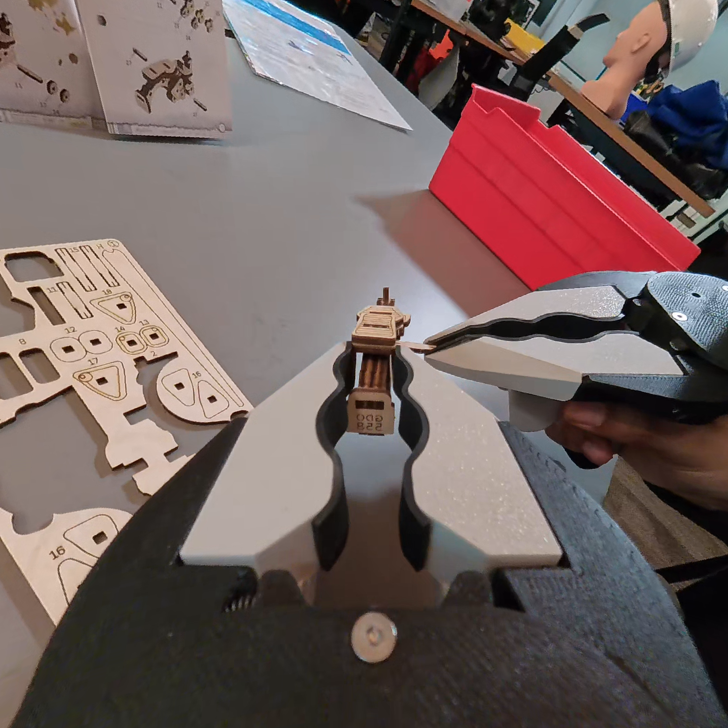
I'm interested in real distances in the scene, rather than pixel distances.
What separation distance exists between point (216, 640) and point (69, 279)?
0.609 ft

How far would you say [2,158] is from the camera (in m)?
0.205

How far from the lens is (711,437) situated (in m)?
0.171

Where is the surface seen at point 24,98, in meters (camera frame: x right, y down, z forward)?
(-0.184, -0.144, 0.221)

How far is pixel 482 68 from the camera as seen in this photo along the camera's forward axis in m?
3.238

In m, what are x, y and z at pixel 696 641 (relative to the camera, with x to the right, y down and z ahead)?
(0.216, 0.180, 0.225)

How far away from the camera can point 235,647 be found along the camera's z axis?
0.048 metres

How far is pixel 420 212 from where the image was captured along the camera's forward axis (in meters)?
0.400

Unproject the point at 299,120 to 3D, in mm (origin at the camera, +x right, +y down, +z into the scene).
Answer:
(-64, -245, 395)

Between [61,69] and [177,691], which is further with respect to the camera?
[61,69]

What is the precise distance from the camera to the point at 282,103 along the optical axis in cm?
40.1

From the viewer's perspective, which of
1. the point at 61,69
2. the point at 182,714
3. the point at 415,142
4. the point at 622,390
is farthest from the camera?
the point at 415,142

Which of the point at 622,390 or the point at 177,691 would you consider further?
the point at 622,390

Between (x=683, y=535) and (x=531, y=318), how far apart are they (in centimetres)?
197.3

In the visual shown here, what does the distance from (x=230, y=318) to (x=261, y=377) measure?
0.039 metres

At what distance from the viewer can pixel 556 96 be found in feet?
14.465

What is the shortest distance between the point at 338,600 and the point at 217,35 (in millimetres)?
350

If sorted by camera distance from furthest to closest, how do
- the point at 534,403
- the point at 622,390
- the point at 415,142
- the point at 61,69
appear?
the point at 415,142
the point at 61,69
the point at 534,403
the point at 622,390

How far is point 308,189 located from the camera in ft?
1.063

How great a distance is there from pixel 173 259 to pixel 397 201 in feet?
0.808

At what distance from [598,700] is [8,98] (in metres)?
0.331

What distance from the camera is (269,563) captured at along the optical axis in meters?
0.063

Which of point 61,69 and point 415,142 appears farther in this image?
point 415,142
